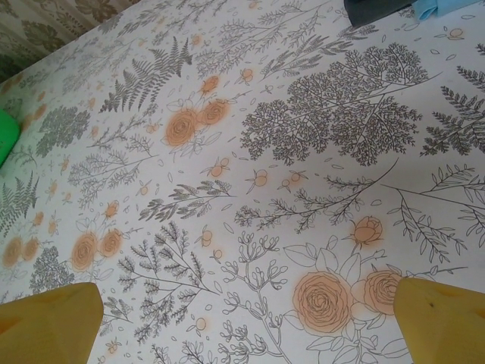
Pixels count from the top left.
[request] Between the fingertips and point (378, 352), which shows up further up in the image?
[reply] The fingertips.
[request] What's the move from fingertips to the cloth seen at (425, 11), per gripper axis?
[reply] Right by 0.140 m, then up by 0.095 m, then forward by 0.190 m.
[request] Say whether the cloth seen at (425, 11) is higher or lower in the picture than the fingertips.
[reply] Higher.
